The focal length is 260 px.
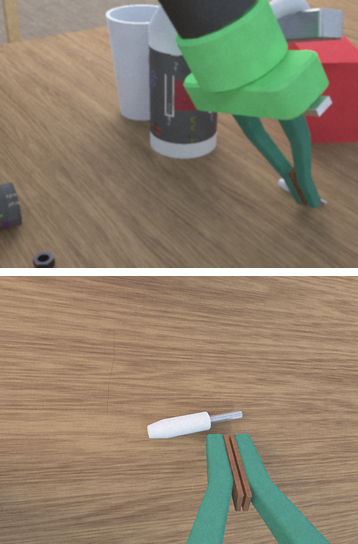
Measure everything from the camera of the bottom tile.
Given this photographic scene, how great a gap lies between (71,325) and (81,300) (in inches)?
0.40

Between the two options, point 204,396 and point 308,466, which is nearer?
point 204,396

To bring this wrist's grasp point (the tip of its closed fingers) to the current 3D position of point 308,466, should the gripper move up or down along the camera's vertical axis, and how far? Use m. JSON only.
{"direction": "down", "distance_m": 0.018}

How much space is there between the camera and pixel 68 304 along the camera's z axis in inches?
3.90

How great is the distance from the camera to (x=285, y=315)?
128 mm

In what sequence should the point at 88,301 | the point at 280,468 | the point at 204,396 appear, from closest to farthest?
the point at 88,301 → the point at 204,396 → the point at 280,468

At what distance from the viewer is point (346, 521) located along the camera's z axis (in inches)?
6.87

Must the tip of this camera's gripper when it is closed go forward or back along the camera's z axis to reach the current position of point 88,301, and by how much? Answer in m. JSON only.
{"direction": "back", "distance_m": 0.024}

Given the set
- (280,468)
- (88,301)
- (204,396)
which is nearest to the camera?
(88,301)

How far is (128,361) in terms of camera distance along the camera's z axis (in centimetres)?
11.0

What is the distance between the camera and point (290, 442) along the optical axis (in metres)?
0.15

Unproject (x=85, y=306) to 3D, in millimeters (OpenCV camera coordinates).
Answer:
(-36, -40, 101)

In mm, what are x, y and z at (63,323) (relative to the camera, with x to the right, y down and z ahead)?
(-44, -33, 100)

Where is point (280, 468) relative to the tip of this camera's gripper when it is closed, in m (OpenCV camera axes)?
(0.034, 0.018, 0.022)

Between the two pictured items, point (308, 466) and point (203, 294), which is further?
point (308, 466)

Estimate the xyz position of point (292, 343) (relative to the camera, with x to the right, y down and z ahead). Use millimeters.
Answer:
(57, -34, 133)

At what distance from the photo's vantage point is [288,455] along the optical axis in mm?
147

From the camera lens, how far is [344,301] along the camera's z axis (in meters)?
0.14

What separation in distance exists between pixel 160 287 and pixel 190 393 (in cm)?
4.7

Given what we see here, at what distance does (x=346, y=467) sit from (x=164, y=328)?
140 millimetres

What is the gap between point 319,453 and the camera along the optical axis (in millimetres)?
154

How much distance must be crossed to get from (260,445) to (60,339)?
0.352 ft

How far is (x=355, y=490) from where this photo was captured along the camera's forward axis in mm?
170

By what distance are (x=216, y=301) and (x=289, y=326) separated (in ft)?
0.13

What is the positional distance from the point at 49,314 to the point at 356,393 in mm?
163

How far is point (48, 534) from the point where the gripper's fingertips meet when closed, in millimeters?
90

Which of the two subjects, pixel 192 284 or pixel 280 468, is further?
pixel 280 468
